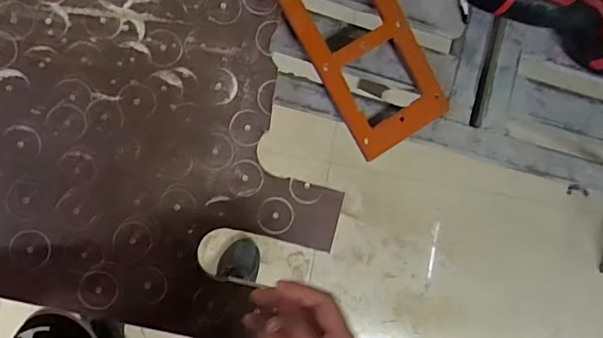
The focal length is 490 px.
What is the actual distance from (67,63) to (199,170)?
156 millimetres

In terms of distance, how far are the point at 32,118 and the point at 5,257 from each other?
129mm

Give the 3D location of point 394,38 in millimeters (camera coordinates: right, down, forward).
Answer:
(97, -138, 519)

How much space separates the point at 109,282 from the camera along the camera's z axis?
1.481 ft

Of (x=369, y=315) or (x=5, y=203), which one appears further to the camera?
(x=369, y=315)

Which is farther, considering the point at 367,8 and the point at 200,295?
the point at 367,8

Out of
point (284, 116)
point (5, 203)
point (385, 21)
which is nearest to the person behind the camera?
point (5, 203)

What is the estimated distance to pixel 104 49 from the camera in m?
0.46

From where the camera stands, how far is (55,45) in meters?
0.45

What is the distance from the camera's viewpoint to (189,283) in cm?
46.6

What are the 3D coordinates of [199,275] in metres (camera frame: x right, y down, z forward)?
(-0.098, 0.102, 0.468)

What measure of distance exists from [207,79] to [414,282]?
1.16m

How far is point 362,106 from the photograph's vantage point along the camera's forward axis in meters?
0.52

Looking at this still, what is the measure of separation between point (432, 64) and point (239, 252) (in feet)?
2.94

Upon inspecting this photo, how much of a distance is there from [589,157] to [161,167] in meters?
0.46

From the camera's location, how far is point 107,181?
45.5 centimetres

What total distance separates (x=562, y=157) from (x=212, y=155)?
1.278 feet

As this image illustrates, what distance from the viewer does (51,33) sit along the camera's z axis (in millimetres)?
450

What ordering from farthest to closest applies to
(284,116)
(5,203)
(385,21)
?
(284,116), (385,21), (5,203)

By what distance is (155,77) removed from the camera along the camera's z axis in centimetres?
46.4

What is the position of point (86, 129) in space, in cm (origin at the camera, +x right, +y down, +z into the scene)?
(-20.0, -3.6, 45.2)

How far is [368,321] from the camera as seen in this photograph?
1.43 metres

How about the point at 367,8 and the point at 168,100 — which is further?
the point at 367,8
